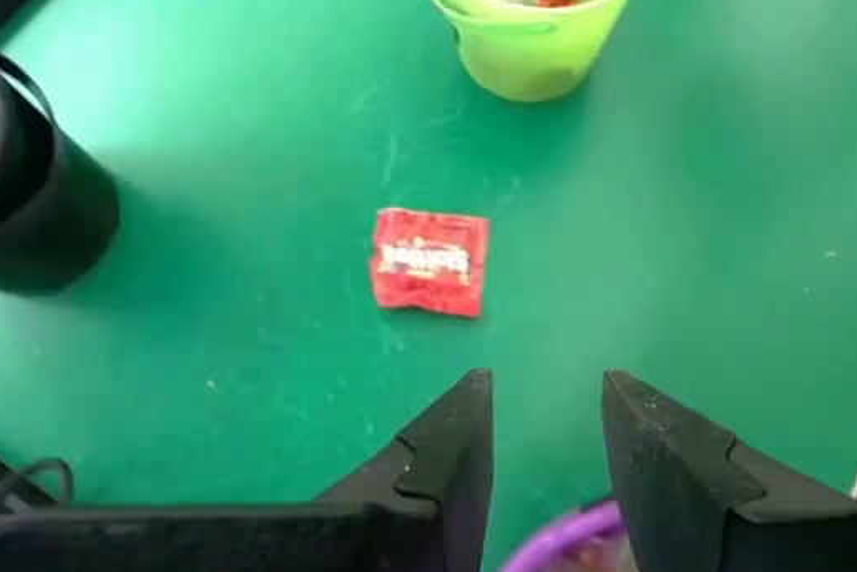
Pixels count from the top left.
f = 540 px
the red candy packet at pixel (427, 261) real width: 76 mm
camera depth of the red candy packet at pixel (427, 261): 375 mm
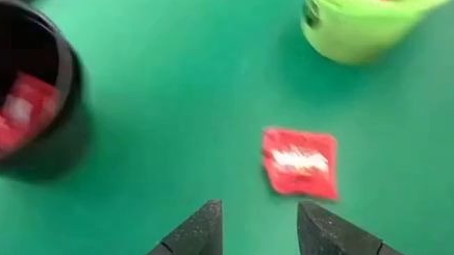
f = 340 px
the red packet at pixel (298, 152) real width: 78 mm
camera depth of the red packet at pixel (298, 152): 363 mm
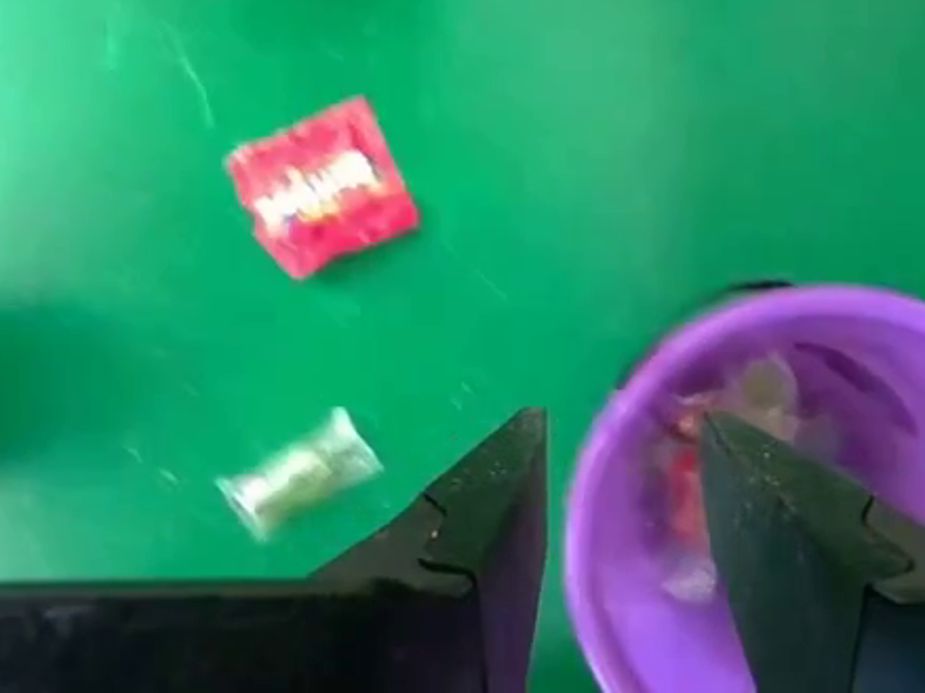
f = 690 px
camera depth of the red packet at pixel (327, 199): 341 mm
